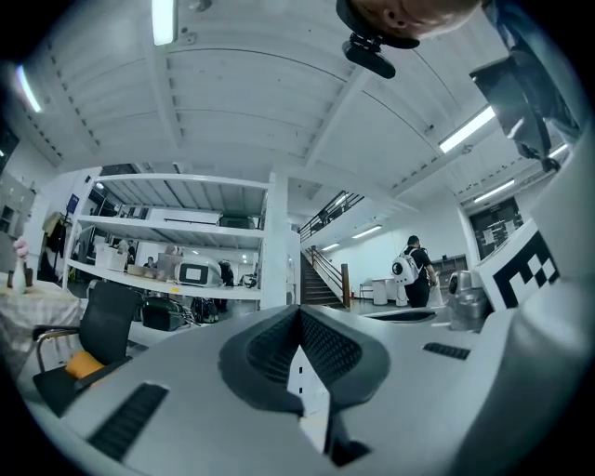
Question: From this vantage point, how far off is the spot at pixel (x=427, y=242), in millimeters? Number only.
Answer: 2702

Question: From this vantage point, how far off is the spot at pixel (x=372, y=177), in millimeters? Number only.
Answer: 2313

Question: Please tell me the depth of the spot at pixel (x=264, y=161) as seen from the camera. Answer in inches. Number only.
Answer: 70.7

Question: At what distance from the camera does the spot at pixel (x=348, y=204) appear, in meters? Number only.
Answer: 4.241

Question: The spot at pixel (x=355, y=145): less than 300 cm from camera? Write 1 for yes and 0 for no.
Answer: 1

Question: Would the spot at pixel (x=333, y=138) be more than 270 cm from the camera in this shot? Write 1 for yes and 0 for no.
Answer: 0

